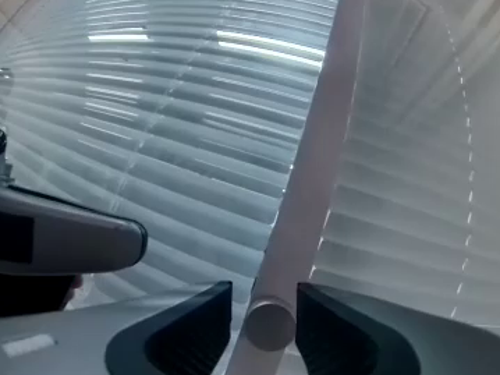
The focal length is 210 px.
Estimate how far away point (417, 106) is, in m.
0.19
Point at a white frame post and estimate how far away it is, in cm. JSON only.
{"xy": [307, 141], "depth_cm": 16.1}
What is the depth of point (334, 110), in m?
0.17
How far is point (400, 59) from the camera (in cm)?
21.0
